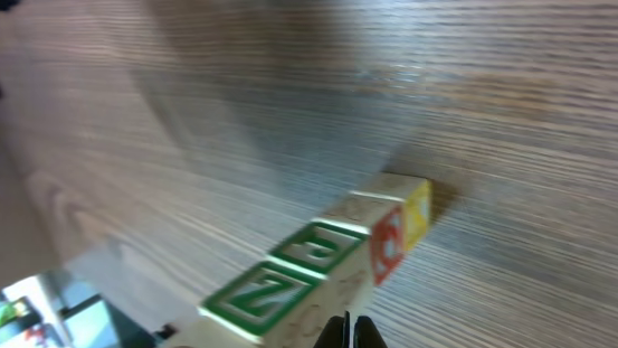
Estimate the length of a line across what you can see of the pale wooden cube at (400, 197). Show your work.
Real span ~ 3.9 cm
Endpoints: (378, 173), (428, 227)
Apparent span = sqrt((428 - 378)**2 + (227 - 173)**2) = 74 px
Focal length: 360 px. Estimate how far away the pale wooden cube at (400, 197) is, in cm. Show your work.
Depth = focal length * real span / apparent span = 360 * 3.9 / 74 = 19.0 cm
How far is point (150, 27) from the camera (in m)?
0.268
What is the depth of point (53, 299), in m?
1.863
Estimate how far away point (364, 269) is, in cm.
14.3
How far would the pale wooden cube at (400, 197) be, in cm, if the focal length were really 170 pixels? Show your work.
Depth = focal length * real span / apparent span = 170 * 3.9 / 74 = 9.0 cm
